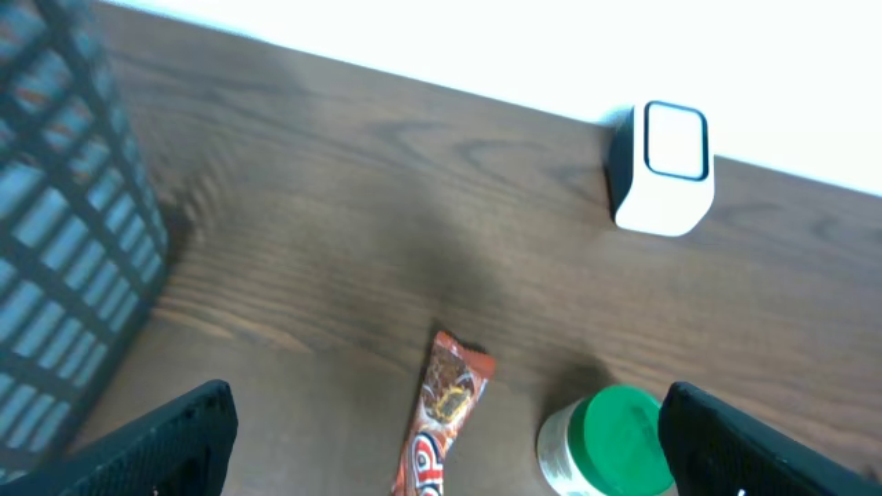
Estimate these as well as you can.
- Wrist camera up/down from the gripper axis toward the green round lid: Down.
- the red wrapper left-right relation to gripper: Right.
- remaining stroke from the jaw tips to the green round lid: 12.0 centimeters.
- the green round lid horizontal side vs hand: Right.
